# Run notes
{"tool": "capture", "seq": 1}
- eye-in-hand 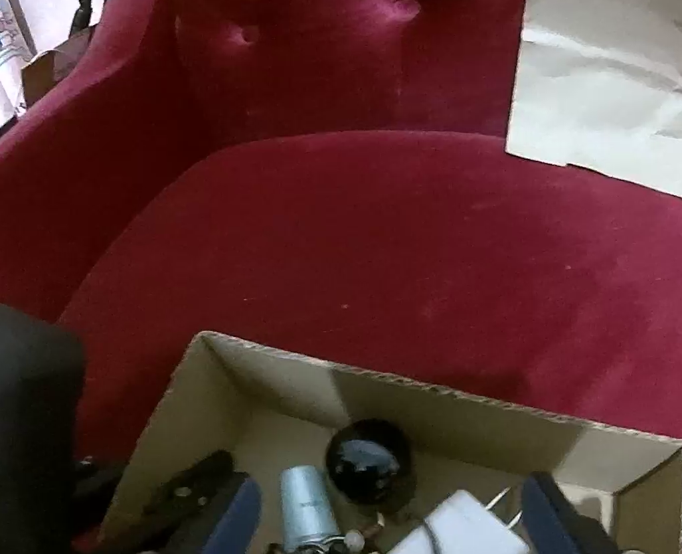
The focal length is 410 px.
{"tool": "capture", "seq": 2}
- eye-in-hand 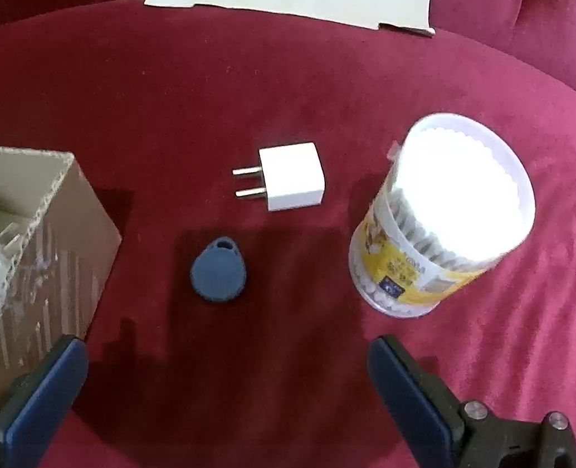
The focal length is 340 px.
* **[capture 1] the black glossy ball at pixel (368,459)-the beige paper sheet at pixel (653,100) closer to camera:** black glossy ball
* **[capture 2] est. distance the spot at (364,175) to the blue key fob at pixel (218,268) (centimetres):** 10.2
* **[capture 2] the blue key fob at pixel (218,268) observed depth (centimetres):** 16.4
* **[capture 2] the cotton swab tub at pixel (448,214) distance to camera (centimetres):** 10.6
